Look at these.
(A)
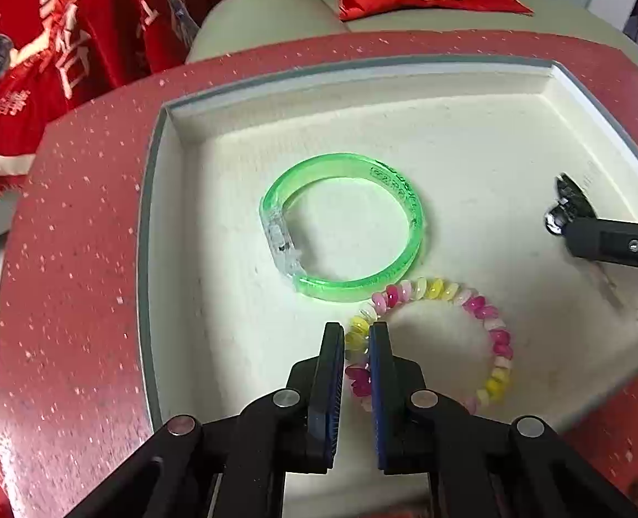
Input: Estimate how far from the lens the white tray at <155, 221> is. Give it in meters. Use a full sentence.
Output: The depth at the white tray at <155, 221> is 0.140 m.
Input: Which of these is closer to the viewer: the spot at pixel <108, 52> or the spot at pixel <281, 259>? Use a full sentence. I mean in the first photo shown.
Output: Between the spot at pixel <108, 52> and the spot at pixel <281, 259>, the lens is nearest to the spot at pixel <281, 259>.
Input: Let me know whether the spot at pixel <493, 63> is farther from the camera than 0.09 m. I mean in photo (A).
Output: yep
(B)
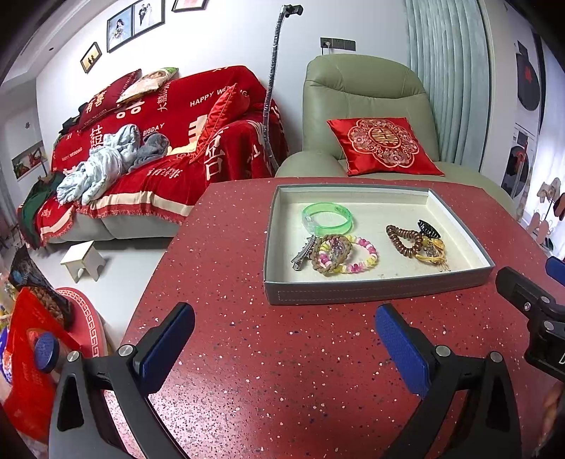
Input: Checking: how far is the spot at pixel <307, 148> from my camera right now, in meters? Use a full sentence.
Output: Looking through the camera, the spot at pixel <307, 148> is about 1.034 m away.
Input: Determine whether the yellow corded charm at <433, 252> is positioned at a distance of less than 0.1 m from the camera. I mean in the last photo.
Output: nope
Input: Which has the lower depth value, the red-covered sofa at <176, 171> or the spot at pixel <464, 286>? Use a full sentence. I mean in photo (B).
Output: The nearer to the camera, of the red-covered sofa at <176, 171> and the spot at pixel <464, 286>, is the spot at pixel <464, 286>.
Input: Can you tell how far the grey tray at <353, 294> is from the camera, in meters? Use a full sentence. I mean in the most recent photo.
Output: In camera coordinates, the grey tray at <353, 294> has a depth of 0.203 m.
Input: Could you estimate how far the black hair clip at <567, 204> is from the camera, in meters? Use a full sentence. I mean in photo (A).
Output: The distance from the camera to the black hair clip at <567, 204> comes out to 0.144 m.
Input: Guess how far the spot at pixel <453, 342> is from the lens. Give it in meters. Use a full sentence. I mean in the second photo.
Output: The range from the camera to the spot at pixel <453, 342> is 0.156 m.
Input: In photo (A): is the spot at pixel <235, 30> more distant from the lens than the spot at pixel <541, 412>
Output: yep
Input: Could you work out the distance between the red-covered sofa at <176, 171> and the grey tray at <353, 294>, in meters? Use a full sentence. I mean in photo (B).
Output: The distance of the red-covered sofa at <176, 171> from the grey tray at <353, 294> is about 0.924 m.
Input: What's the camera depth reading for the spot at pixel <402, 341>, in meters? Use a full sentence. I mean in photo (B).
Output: The depth at the spot at pixel <402, 341> is 0.074 m.
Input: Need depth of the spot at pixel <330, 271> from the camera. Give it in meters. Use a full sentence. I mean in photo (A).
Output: Measured from the camera, the spot at pixel <330, 271> is 0.152 m away.
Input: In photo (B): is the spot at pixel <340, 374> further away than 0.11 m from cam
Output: yep
